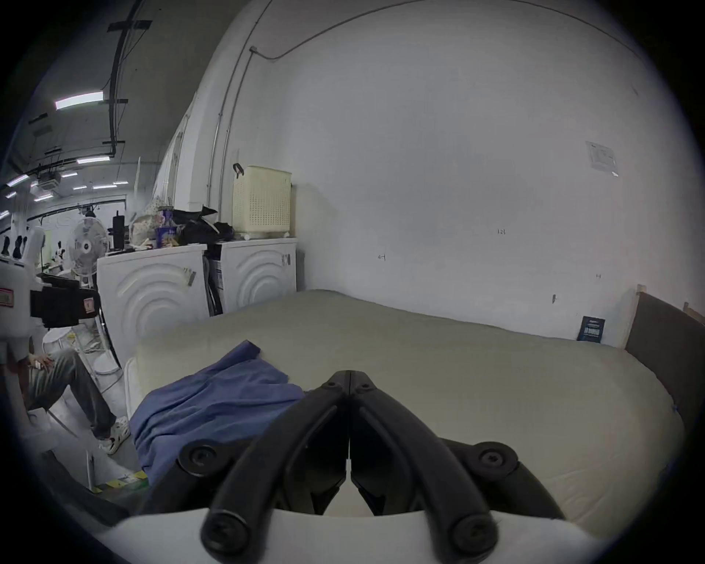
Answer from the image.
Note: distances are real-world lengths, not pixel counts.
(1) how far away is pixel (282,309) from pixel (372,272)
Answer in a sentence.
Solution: The direct distance between pixel (372,272) and pixel (282,309) works out to 56.1 centimeters.
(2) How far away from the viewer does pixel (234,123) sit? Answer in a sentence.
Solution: Pixel (234,123) appears at a camera distance of 143.3 centimeters.
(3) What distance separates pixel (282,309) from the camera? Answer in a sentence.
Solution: Measured from the camera, pixel (282,309) is 100.4 centimeters away.
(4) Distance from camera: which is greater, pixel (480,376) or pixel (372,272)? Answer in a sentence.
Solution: Ranking pixel (480,376) and pixel (372,272) by depth, the farther comes out as pixel (372,272).
